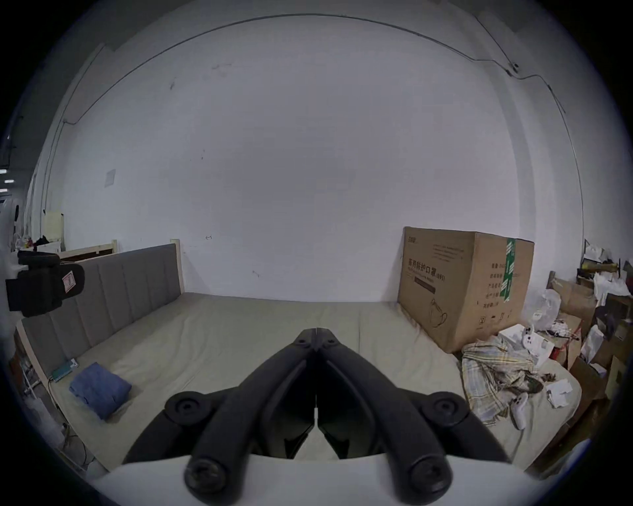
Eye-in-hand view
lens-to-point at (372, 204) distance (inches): 41.8
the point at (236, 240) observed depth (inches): 43.3
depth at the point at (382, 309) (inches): 40.4
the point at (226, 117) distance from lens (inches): 38.1
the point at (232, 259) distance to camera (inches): 44.0
